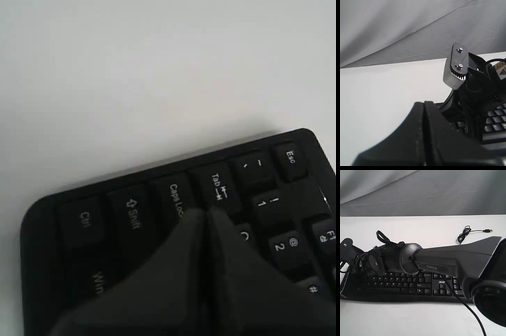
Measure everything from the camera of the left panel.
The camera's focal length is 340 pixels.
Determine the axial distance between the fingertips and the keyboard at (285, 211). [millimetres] 31 millimetres.
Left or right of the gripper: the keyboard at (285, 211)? Right.
